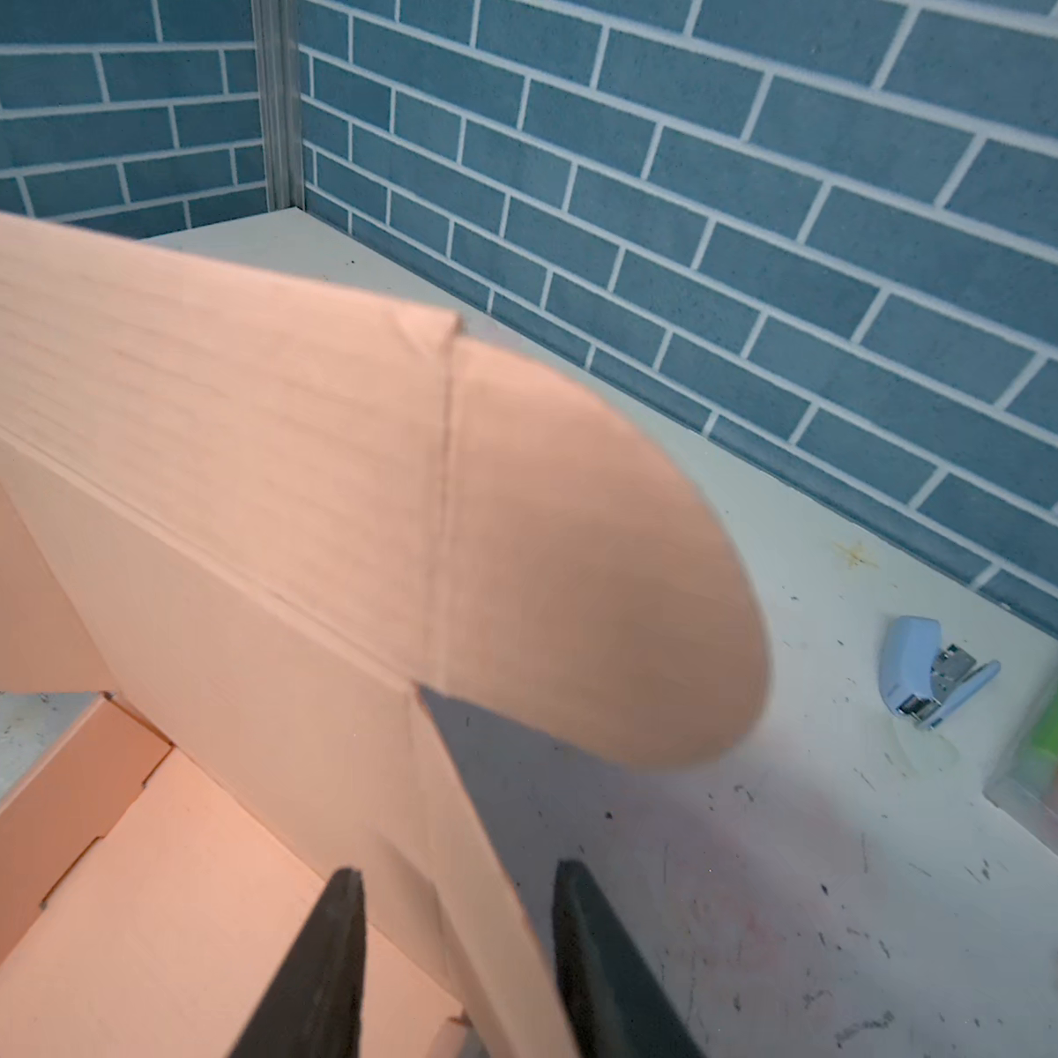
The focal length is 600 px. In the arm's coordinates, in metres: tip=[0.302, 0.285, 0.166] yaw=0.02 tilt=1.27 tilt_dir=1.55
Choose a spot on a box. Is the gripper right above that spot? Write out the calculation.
Box: pixel (274, 509)
Where the gripper would land: (444, 895)
Offset right in the image ≈ -0.027 m
Offset up in the image ≈ 0.028 m
Image right, in the arm's axes = (cos(yaw), sin(yaw)) = (cos(0.02), sin(0.02)) = (1.000, 0.020)
Image up, in the arm's axes = (-sin(yaw), cos(yaw)) = (-0.020, 1.000)
Move = offset right × image right + offset up × image up = -0.027 × (1.000, 0.020) + 0.028 × (-0.020, 1.000) = (-0.028, 0.027) m
New position = tip + move = (0.302, 0.285) + (-0.028, 0.027) = (0.274, 0.312) m
Distance to move = √((-0.028)² + 0.027²) = 0.039 m
Lined up (within 0.02 m)? 0.039 ≥ 0.02, so no
